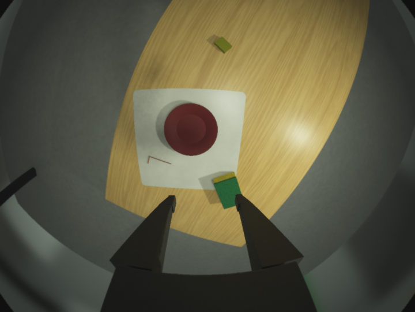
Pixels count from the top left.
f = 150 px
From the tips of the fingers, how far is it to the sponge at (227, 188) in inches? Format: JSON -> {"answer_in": 12.6}
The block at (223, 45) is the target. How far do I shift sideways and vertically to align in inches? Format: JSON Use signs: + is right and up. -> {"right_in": 1.9, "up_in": 9.8}
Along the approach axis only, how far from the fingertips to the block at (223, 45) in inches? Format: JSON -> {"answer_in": 10.8}
